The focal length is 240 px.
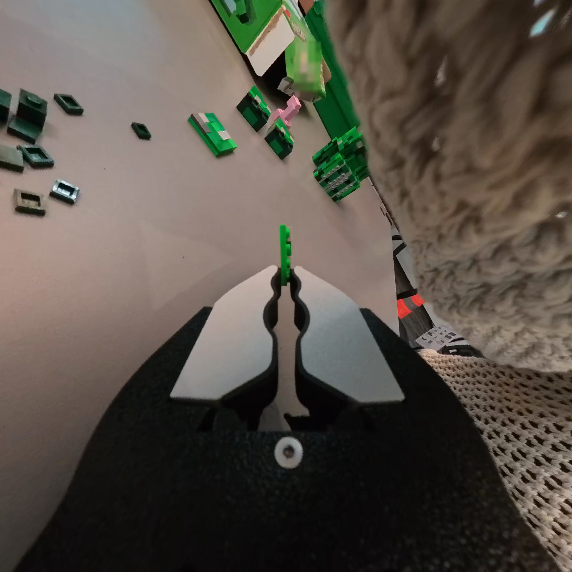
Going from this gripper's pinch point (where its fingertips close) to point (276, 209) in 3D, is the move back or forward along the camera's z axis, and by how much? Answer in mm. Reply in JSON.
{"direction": "forward", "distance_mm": 102}

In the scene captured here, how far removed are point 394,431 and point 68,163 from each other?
162 mm

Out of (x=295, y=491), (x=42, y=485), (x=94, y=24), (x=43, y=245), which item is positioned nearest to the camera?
(x=295, y=491)

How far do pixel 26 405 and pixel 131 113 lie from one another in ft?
0.53

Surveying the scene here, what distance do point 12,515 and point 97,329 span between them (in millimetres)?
53

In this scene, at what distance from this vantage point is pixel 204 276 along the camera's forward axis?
14.4 centimetres

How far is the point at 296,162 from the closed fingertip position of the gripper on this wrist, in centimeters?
26.8

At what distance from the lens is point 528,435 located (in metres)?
0.18

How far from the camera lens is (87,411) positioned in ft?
0.27

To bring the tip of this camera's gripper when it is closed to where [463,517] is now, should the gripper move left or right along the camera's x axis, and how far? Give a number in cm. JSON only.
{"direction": "right", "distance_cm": 3.0}

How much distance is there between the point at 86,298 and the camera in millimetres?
95

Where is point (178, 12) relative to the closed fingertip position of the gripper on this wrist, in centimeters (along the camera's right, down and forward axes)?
(-11.0, -26.8, 9.9)

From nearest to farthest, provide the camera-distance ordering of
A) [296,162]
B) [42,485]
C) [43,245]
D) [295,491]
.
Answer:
[295,491] < [42,485] < [43,245] < [296,162]

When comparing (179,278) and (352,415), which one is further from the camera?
(179,278)

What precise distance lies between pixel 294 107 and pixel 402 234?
335 millimetres

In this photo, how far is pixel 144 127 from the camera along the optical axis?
0.15 m

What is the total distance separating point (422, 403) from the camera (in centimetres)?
6.3

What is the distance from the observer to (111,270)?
0.347 feet

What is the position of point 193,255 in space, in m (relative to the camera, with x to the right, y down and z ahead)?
(-0.055, -0.018, 0.143)

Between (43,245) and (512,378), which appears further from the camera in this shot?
(512,378)

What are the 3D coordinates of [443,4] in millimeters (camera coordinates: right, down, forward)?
(25, -44, 37)

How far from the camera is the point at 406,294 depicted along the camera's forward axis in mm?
1992

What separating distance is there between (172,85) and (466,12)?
0.740ft

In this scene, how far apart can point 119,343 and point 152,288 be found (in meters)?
0.03

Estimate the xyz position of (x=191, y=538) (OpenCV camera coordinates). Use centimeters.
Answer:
(-1.5, 4.1, 3.9)

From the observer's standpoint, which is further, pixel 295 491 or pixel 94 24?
pixel 94 24

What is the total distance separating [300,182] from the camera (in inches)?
13.02
